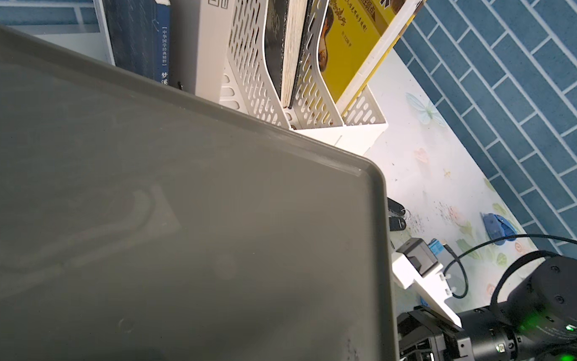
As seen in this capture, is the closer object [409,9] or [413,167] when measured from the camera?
[409,9]

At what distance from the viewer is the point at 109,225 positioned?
11.4cm

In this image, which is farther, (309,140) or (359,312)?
(309,140)

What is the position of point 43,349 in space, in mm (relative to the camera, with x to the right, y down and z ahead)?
(-77, 50, 91)

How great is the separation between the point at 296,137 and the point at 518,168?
2.186 feet

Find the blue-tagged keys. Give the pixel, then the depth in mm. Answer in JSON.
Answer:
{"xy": [498, 225], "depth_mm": 507}

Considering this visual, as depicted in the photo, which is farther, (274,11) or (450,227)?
(450,227)

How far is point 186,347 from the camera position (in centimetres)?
10.1

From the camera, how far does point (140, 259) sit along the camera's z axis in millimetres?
111

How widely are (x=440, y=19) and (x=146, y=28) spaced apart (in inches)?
25.98

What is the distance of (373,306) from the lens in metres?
0.13

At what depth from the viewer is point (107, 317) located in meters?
0.10

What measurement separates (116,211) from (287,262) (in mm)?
71

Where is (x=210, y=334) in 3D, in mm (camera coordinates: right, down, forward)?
(-29, 55, 105)

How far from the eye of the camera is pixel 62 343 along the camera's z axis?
9.3 cm

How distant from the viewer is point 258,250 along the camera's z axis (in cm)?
12.6

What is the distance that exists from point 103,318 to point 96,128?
7.4cm

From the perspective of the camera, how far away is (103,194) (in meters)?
0.12
